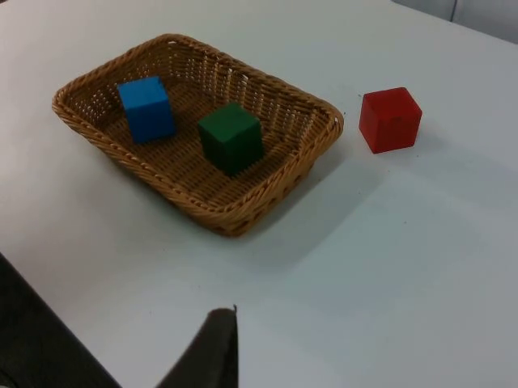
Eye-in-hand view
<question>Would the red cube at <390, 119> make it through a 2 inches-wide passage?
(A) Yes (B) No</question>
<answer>(B)</answer>
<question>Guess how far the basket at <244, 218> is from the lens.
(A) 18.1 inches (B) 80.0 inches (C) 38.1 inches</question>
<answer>(A)</answer>
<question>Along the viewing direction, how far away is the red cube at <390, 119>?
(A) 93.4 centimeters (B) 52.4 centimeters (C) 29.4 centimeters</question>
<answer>(B)</answer>
